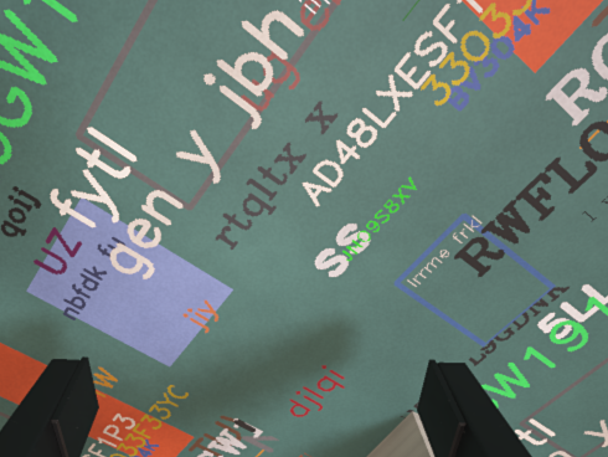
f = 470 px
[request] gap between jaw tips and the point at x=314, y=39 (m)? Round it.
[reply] 0.07 m
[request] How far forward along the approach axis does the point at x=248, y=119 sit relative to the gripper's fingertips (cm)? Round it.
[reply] 3 cm
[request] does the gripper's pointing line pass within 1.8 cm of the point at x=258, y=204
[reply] No
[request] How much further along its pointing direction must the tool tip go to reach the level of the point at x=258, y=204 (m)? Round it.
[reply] 0.03 m
